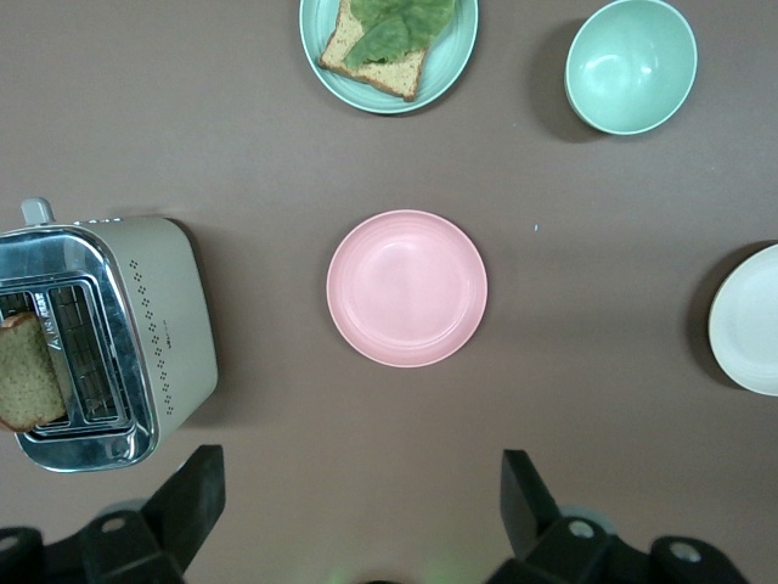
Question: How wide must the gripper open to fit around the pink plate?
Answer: The breadth of the pink plate is about 20.1 cm.

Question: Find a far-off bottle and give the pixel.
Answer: This image doesn't seem to have a far-off bottle in it.

